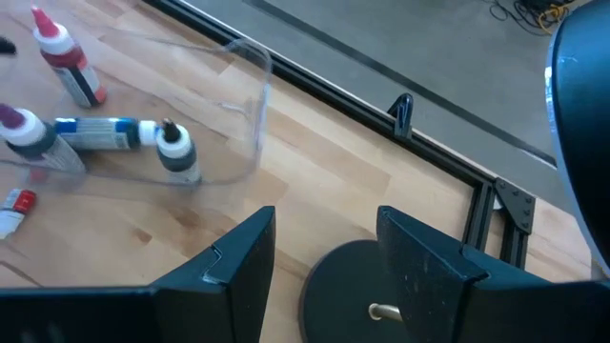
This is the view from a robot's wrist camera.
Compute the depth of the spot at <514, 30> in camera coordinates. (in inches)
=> Measured from the camera, the spot at <514, 30> is 85.1in away.
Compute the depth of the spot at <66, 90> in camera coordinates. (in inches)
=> Measured from the camera, the spot at <66, 90> is 14.8in away.
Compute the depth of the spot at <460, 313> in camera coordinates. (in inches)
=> Measured from the camera, the spot at <460, 313> is 2.5in away.
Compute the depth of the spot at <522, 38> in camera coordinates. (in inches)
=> Measured from the camera, the spot at <522, 38> is 84.0in away.
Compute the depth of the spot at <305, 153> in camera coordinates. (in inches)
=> Measured from the camera, the spot at <305, 153> is 16.0in away.
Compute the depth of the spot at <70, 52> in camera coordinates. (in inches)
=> Measured from the camera, the spot at <70, 52> is 13.0in away.
